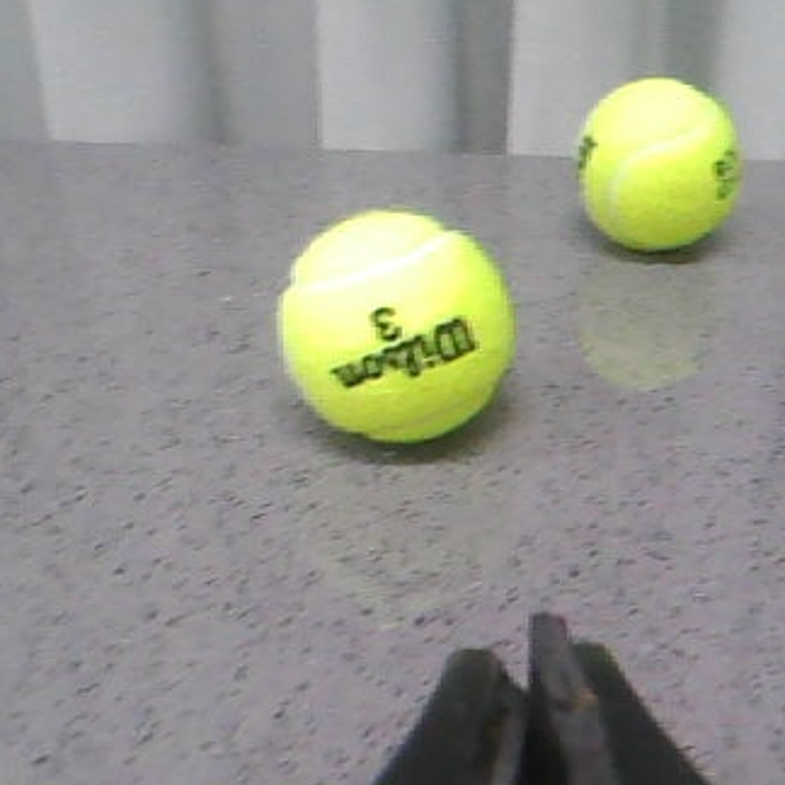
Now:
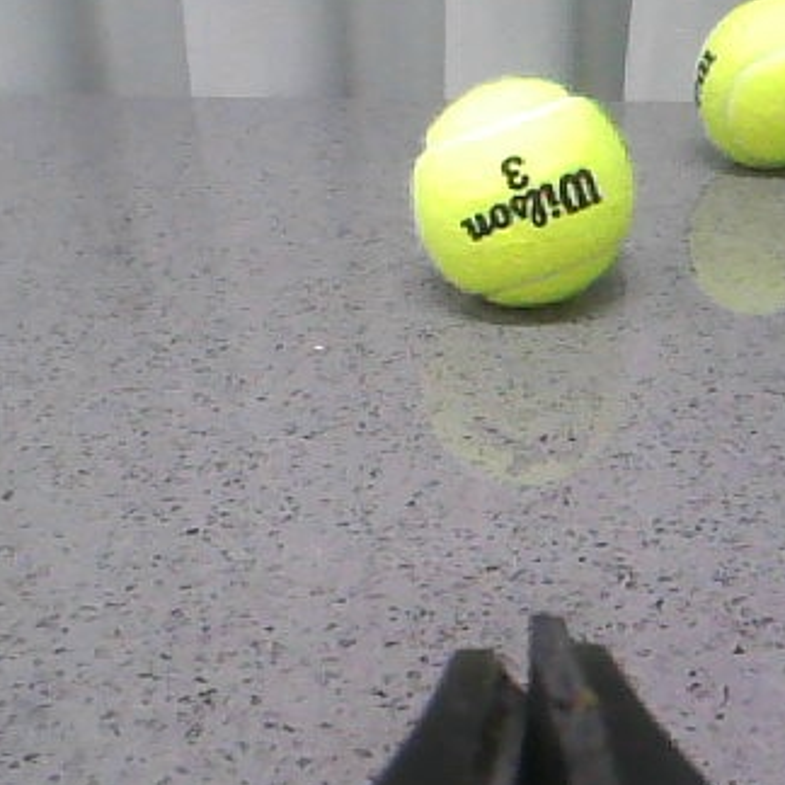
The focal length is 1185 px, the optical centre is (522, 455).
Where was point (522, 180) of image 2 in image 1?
[393, 331]
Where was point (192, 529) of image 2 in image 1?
[39, 764]
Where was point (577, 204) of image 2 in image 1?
[453, 353]
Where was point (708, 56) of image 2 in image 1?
[589, 141]
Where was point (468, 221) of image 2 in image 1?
[339, 370]
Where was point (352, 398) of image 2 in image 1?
[218, 568]
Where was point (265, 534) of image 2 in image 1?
[119, 768]
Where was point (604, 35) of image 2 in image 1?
[487, 83]
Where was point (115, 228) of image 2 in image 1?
out of view
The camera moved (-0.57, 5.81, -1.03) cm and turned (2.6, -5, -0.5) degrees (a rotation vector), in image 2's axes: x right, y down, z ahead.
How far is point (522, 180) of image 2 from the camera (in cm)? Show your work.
Same point in image 1: (393, 331)
Lens distortion: small
Corrected for the turn = (393, 331) rotated by (-2.6, 5, 0.5) degrees = (498, 385)
Shift in y = 385 - 180 = 205 px
Pixels from centre = 385 - 455 = -70 px
Depth = (focal length * move down - pixels from centre * move ahead) / shift = (1185 * 5.81 - (-70) * (-1.03)) / 205 = (6884.85 - 72.1) / 205 = 6812.75 / 205 = 33.2 cm
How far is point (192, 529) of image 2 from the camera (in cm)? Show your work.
Same point in image 1: (39, 764)
Lens distortion: small
Corrected for the turn = (39, 764) rotated by (-2.6, 5, 0.5) degrees = (148, 808)
Shift in y = 808 - 529 = 279 px
Pixels from centre = 808 - 455 = 353 px
Depth = (focal length * move down - pixels from centre * move ahead) / shift = (1185 * 5.81 - 353 * (-1.03)) / 279 = (6884.85 - (-363.59)) / 279 = 7248.44 / 279 = 26.0 cm
